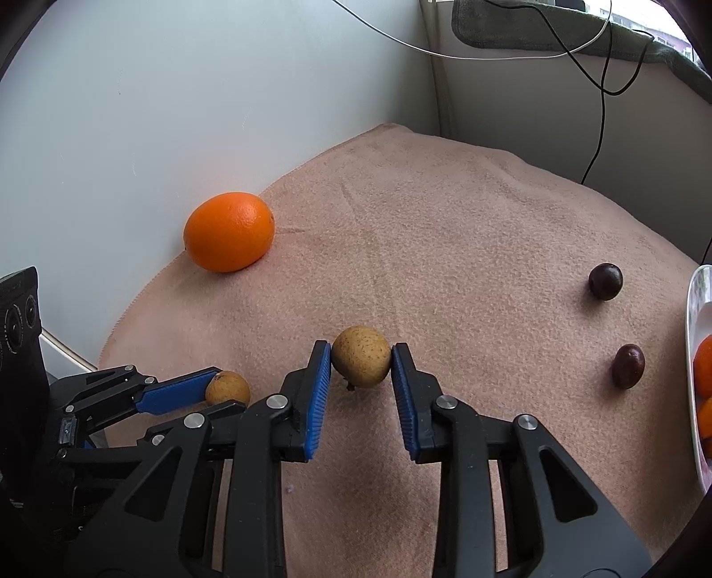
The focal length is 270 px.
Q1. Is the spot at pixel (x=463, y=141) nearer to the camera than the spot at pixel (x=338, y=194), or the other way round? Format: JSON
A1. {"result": "spot at pixel (x=338, y=194)"}

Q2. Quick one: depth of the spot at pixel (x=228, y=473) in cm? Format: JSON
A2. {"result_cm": 10.7}

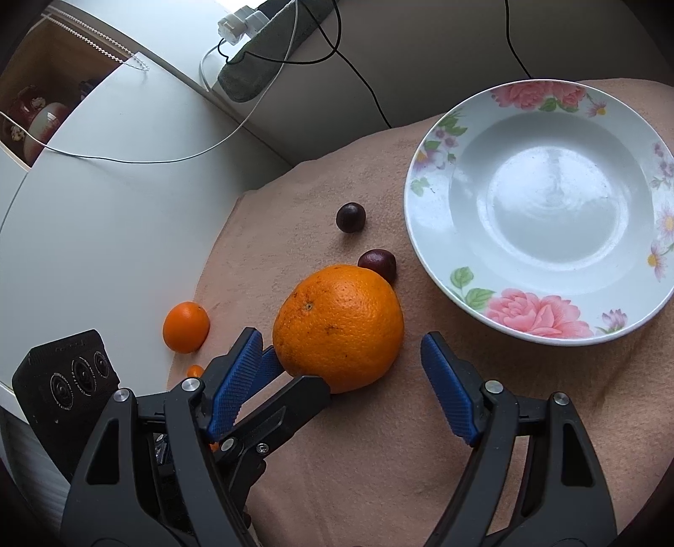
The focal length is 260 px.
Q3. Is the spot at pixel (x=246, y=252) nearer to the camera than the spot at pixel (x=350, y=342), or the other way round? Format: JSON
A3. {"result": "spot at pixel (x=350, y=342)"}

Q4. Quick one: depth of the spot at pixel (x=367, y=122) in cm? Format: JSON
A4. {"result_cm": 38.2}

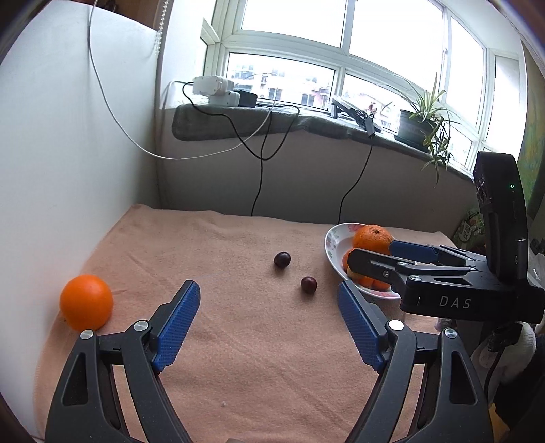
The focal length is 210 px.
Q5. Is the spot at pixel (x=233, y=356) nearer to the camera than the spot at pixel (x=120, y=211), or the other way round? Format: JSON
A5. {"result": "spot at pixel (x=233, y=356)"}

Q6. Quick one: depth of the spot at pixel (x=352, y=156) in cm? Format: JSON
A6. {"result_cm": 48.2}

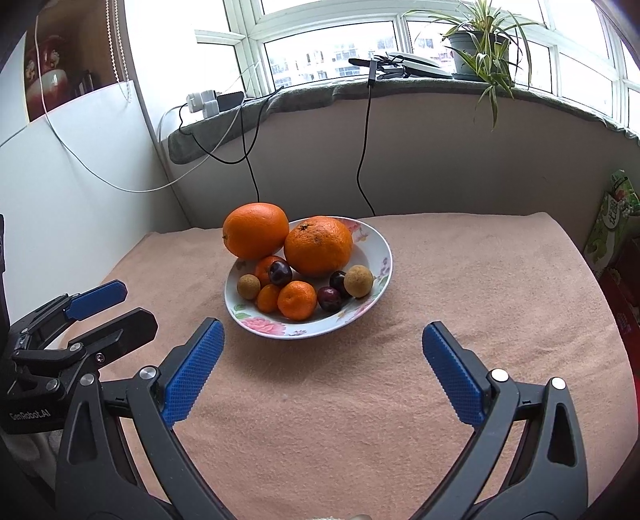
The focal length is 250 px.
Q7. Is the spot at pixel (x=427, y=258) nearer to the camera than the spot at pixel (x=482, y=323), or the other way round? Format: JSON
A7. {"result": "spot at pixel (x=482, y=323)"}

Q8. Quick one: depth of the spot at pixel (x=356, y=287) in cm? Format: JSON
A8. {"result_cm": 20.8}

